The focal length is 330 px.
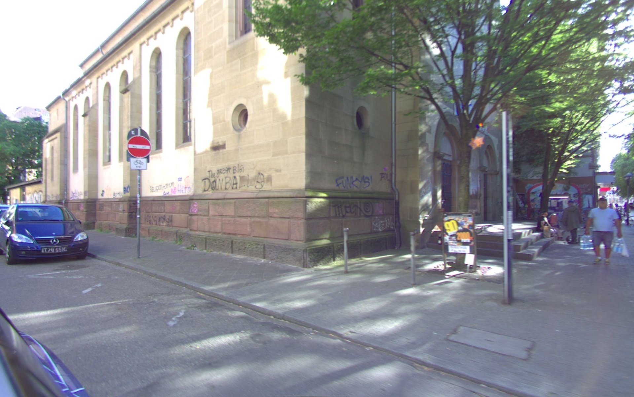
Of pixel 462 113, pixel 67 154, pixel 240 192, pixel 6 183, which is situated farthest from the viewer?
pixel 6 183

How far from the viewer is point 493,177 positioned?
17664 mm

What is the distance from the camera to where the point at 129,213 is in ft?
47.0

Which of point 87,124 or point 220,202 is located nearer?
point 220,202

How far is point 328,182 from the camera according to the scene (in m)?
8.26

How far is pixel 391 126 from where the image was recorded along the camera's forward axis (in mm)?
10757

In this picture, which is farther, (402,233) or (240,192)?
(402,233)

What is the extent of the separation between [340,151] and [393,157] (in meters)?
2.77

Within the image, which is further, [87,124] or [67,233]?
[87,124]

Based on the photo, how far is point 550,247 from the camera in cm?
1108

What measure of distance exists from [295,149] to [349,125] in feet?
6.67

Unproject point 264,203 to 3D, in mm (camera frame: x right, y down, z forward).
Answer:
(-1208, 155, 8341)

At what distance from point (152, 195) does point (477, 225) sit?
12.5 meters

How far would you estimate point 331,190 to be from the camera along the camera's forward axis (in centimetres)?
832

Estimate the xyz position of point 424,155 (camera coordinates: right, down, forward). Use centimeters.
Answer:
(357, -128, 1049)

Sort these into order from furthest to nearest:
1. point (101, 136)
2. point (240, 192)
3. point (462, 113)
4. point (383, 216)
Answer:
point (101, 136)
point (383, 216)
point (240, 192)
point (462, 113)

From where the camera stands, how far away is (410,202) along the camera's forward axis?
10442mm

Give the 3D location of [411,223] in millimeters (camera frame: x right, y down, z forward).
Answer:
(3112, 780, 10352)

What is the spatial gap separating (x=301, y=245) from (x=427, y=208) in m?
5.03

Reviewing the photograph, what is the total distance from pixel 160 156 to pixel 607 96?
1438 centimetres

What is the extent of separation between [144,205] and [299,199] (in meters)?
9.77

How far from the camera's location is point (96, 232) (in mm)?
18099

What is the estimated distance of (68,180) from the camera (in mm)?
22687
